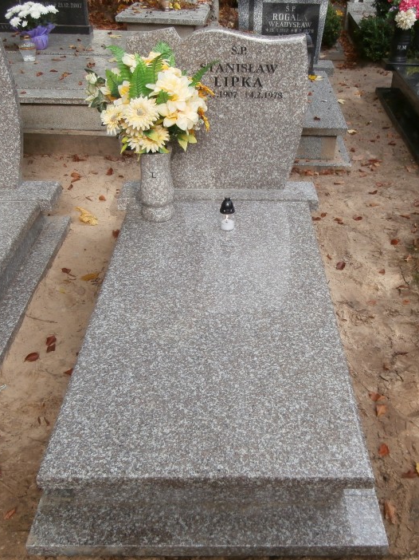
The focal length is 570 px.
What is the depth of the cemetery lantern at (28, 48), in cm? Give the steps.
Edges: (26, 35), (30, 62)
Physical size ≈ 20.4 cm
Apparent size = √((30 − 26)² + (62 − 35)²) = 27 px
Distance from the camera = focal length × physical size / apparent size = 570 × 20.4 / 27 = 430.7 cm
